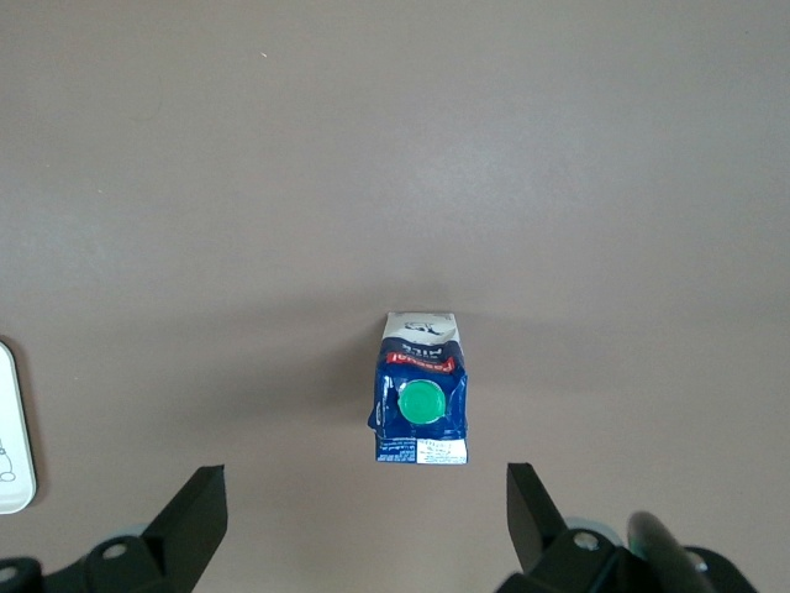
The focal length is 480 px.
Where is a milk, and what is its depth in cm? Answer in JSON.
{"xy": [419, 405], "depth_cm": 34.7}
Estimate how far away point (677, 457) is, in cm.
56.3
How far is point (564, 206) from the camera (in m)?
0.525
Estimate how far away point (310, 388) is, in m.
0.563
